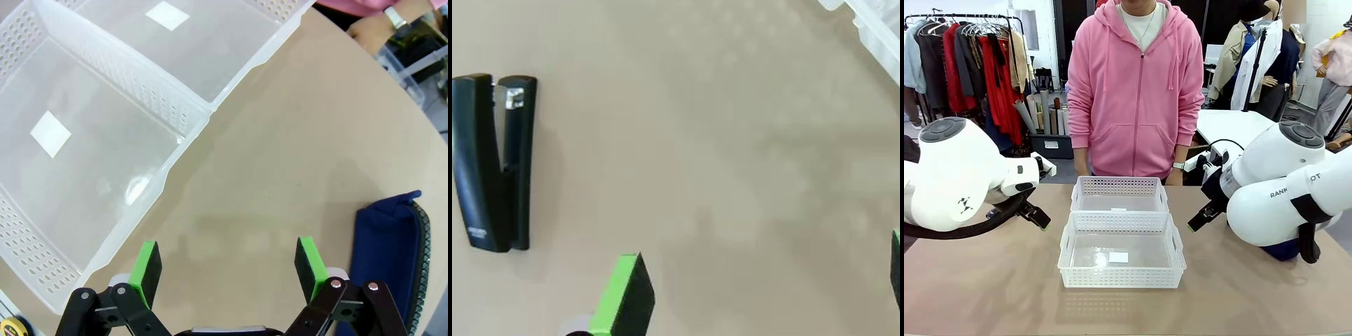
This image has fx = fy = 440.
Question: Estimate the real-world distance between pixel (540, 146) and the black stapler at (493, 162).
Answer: 4.0 centimeters

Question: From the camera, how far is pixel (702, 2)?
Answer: 25.8 centimeters

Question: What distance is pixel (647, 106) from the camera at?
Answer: 27.0 centimeters

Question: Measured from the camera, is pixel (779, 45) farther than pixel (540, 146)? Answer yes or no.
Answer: no

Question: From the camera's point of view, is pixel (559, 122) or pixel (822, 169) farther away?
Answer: pixel (559, 122)

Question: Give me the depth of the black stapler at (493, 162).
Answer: 26.6 centimeters

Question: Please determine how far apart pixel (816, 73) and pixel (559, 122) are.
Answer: 16.9 centimeters

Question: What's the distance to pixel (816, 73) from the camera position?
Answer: 23.5 centimeters

